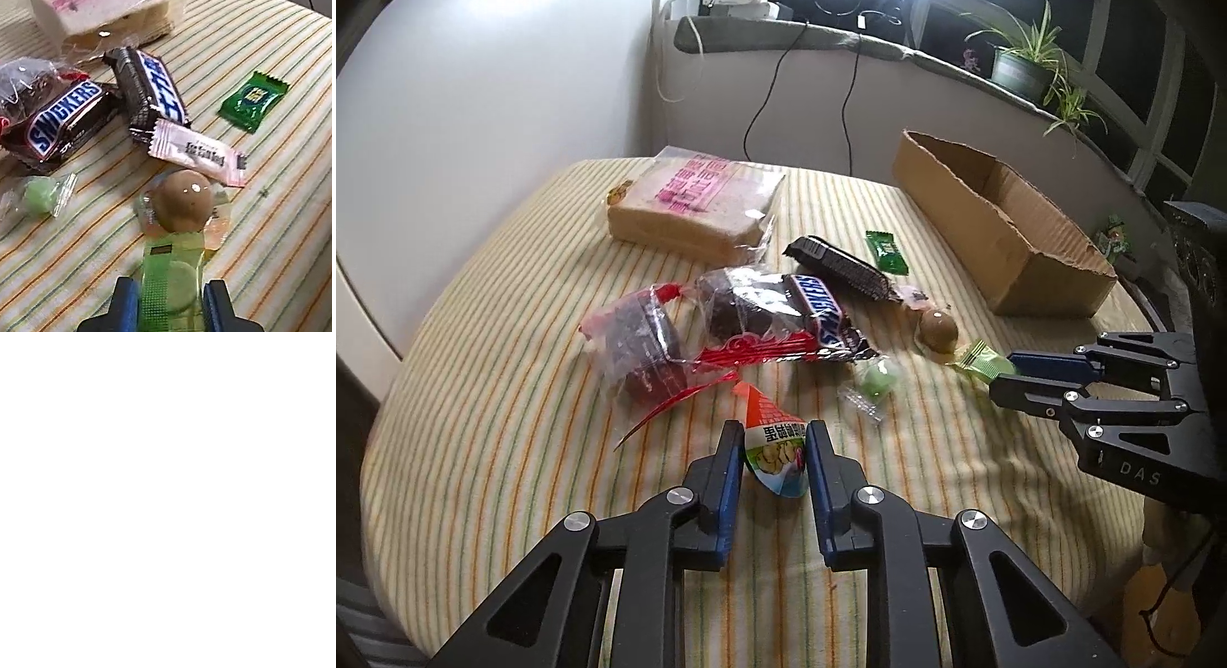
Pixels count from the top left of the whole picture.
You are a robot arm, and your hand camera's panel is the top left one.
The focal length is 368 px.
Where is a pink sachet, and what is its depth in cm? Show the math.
Pixel: (200, 150)
Endpoints: (152, 135), (244, 172)
Span in pixels = √((244 - 152)² + (172 - 135)²) = 99 px
True span ≈ 4.9 cm
Depth = focal length · true span / span in pixels = 368 · 4.9 / 99 = 18.2 cm
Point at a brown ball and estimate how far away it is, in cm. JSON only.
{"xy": [182, 198], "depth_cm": 15.4}
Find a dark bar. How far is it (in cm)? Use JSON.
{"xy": [153, 90], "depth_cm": 17.8}
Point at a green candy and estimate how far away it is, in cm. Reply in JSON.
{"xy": [39, 196], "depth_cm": 15.4}
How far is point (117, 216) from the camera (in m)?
0.162
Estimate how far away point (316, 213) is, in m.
0.162
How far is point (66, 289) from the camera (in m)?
0.142
